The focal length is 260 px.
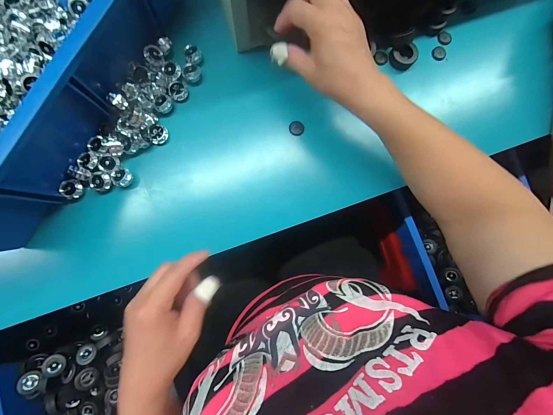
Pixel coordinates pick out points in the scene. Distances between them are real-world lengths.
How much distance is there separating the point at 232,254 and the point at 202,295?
0.271m

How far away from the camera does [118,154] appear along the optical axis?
326 mm

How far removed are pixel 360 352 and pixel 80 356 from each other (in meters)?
0.556

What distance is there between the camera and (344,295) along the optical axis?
0.856 ft

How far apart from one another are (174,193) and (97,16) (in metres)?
0.223

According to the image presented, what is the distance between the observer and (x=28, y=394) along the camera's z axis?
47.1 centimetres

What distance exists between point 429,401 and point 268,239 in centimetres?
41.9

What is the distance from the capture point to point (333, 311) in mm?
248

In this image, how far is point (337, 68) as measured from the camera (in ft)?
0.852

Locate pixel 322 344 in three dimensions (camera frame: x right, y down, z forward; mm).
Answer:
(40, 119, 223)

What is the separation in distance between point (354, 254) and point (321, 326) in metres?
0.309

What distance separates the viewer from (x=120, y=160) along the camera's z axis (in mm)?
334

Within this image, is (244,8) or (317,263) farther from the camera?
(317,263)

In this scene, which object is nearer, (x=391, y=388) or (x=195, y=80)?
(x=391, y=388)

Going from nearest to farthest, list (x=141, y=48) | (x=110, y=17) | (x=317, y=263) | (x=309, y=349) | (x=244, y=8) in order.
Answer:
(x=309, y=349) < (x=110, y=17) < (x=141, y=48) < (x=244, y=8) < (x=317, y=263)

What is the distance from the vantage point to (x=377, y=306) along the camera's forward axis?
23.9 cm

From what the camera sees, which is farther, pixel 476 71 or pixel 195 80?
pixel 476 71

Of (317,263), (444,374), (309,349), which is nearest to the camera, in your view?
(444,374)

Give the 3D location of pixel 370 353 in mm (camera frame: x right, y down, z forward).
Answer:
(72, 113, 198)

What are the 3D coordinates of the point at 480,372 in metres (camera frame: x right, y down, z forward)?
(0.131, 0.106, 0.165)

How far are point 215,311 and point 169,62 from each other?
1.433ft

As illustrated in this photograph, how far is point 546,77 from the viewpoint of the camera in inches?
16.01

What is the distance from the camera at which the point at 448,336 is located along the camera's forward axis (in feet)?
0.650
